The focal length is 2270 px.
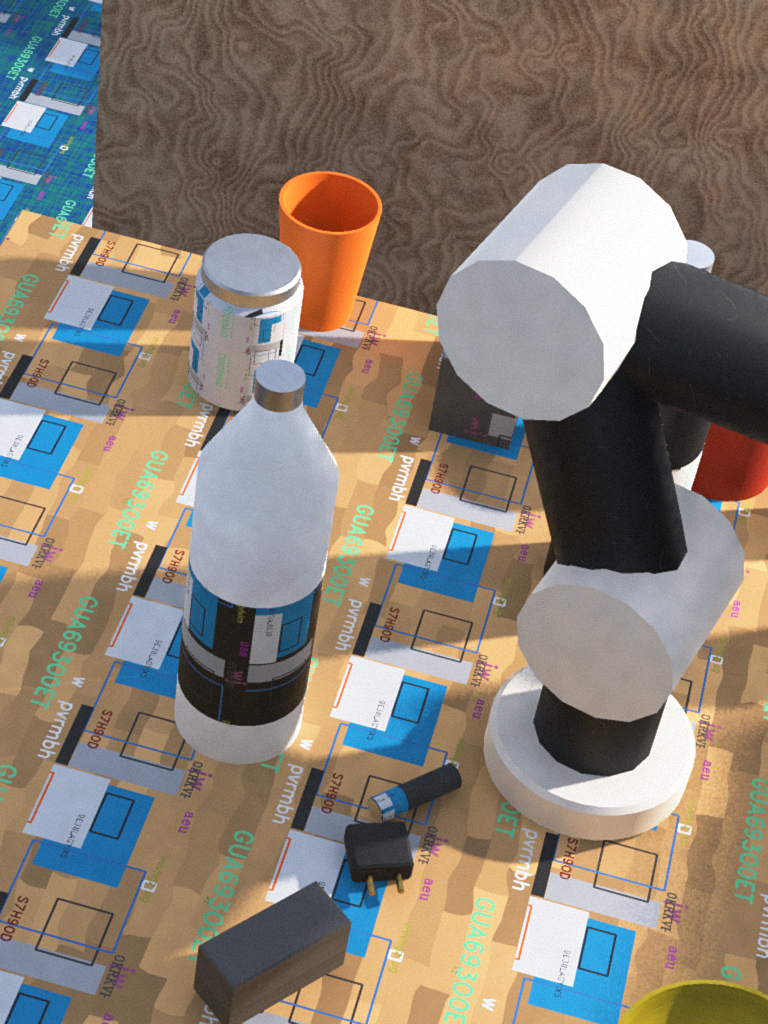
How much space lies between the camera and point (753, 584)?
1.73 m

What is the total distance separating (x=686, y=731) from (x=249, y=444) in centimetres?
39.9

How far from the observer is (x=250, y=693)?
58.55 inches

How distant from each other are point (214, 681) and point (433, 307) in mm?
795

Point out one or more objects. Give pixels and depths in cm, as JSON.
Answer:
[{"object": "plug", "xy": [379, 853], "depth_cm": 147.6}, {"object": "jar", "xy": [242, 315], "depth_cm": 171.7}]

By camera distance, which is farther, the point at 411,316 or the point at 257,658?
the point at 411,316

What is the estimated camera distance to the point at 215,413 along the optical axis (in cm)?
178.6

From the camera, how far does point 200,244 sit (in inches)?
87.35

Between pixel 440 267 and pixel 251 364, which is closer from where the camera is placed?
pixel 251 364

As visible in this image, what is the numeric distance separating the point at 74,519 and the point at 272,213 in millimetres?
582

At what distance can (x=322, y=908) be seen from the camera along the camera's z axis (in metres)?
1.40

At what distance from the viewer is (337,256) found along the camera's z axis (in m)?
1.81

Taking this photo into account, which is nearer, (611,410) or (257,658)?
(611,410)

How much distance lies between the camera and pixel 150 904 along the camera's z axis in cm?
144.7

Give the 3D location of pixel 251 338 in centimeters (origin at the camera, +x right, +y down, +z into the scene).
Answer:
(-10.1, -13.2, 173.2)

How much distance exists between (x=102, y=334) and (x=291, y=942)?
63.3 cm

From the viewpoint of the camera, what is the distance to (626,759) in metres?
1.52

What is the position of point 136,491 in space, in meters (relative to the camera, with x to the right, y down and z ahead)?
(-0.187, -0.015, 1.713)
